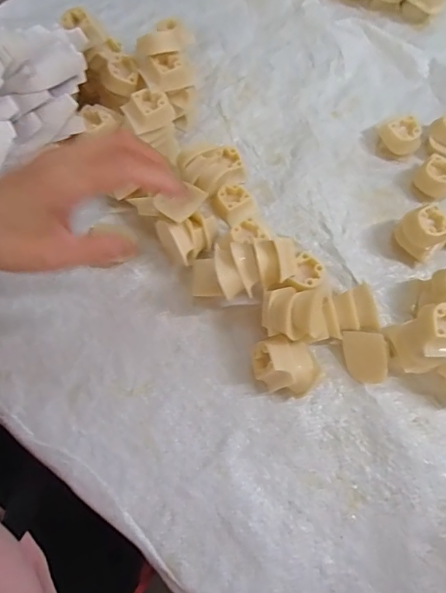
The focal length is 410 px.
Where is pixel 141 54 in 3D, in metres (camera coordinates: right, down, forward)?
(-0.079, -0.235, 0.391)

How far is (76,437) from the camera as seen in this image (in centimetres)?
35.2

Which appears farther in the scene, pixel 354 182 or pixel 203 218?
pixel 354 182

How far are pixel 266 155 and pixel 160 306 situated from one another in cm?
21.1

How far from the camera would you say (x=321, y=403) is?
14.56 inches

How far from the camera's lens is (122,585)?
48.7 cm

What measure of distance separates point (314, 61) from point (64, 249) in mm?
426

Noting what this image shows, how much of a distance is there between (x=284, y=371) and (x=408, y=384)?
127 mm

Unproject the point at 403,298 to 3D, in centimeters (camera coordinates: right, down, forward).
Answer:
(17.6, 0.2, 40.4)

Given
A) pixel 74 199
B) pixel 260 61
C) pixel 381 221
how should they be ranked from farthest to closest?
pixel 260 61 > pixel 381 221 > pixel 74 199

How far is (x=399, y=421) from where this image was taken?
0.365 metres

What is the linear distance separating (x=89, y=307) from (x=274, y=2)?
1.500ft

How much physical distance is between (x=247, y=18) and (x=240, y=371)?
458 mm

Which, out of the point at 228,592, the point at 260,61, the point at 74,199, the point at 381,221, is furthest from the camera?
the point at 260,61

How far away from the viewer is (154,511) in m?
0.337

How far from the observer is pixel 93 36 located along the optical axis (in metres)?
0.387

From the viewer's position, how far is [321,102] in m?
0.482

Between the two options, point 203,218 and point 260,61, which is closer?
point 203,218

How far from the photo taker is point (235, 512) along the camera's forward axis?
33.7cm

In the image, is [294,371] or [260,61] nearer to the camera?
[294,371]

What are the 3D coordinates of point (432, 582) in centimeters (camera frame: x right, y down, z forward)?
(16.1, 22.0, 32.5)

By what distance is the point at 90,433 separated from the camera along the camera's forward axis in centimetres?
35.4

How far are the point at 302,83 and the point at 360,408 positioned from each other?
37.7 cm
